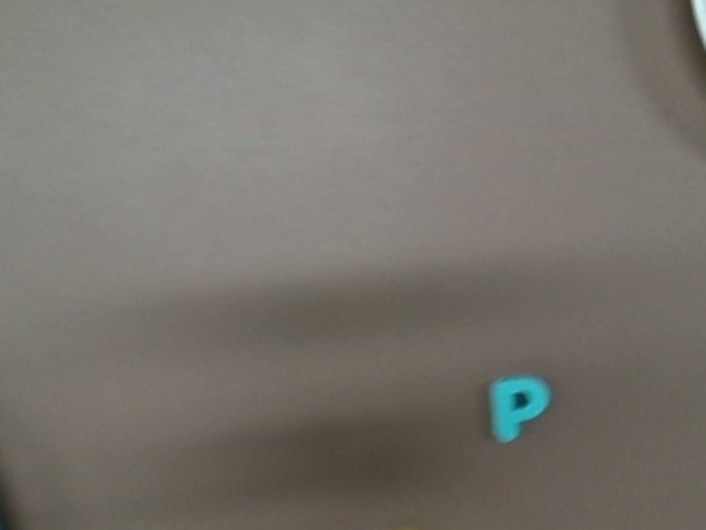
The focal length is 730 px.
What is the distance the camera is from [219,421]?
1.174 feet

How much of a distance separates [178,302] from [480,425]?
0.534 feet

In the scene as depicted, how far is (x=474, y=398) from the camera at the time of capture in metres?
0.366

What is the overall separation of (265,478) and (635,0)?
29.2 cm

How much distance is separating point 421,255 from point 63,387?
186 millimetres

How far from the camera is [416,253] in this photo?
35.7 cm

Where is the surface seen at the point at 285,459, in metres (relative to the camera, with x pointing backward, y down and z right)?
(-0.362, 0.098, -0.034)

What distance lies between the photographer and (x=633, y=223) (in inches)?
14.31

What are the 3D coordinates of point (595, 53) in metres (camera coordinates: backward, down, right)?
(-0.354, -0.100, 0.115)

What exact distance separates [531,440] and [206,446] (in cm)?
16.5

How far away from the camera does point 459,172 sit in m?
0.355

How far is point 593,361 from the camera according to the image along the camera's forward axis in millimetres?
369

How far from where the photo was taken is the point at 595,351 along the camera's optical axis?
0.369m

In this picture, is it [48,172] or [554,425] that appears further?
[554,425]

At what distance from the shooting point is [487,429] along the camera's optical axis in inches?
14.51

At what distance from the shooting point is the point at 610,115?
35.8cm

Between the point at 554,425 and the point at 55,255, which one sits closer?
the point at 55,255

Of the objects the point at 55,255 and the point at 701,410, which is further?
the point at 701,410

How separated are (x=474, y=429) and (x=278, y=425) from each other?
0.326 ft

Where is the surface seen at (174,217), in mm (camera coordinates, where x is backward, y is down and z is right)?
(-347, -22, -84)

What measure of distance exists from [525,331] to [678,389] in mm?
88
